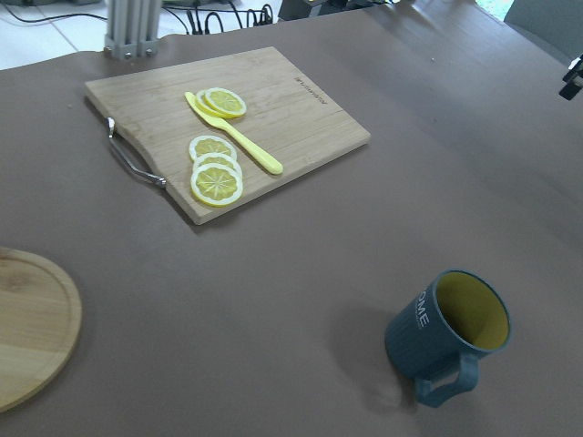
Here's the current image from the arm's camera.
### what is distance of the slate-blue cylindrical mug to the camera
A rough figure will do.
approx. 430 millimetres

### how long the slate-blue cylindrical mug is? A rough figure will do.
approx. 118 millimetres

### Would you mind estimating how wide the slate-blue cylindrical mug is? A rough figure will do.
approx. 82 millimetres

